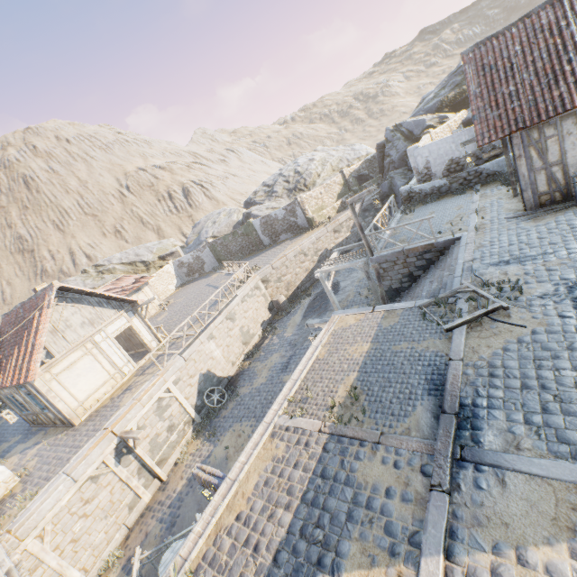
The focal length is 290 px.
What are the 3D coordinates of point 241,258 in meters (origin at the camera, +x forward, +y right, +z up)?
(31.02, -5.09, 3.25)

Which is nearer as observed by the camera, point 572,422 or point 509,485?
point 509,485

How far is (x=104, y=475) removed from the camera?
1090 cm

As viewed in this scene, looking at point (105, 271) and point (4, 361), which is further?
point (105, 271)

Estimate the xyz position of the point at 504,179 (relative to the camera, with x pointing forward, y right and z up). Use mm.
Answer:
(13906, 10408, 5237)

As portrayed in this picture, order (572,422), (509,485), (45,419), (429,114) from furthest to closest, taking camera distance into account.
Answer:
(429,114) → (45,419) → (572,422) → (509,485)

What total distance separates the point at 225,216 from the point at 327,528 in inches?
1369

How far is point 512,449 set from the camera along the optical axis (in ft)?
14.8

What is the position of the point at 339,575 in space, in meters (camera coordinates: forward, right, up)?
(4.19, 0.74, -4.17)

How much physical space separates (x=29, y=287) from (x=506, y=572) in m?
67.4

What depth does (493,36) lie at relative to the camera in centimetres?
1055

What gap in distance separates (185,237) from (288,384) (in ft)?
166

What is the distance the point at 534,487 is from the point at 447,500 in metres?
1.16

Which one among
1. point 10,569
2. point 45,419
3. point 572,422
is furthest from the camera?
point 45,419

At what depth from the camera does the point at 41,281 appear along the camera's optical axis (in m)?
50.7

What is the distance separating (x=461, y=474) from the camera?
14.9 ft

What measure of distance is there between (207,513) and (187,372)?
31.3 ft

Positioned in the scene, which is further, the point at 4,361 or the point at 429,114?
the point at 429,114

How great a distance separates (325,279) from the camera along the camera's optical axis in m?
16.8

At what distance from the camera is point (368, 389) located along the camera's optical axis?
7020 mm

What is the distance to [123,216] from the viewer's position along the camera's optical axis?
5950 centimetres

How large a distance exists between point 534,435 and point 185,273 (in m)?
35.2

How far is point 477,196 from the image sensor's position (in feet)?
46.6
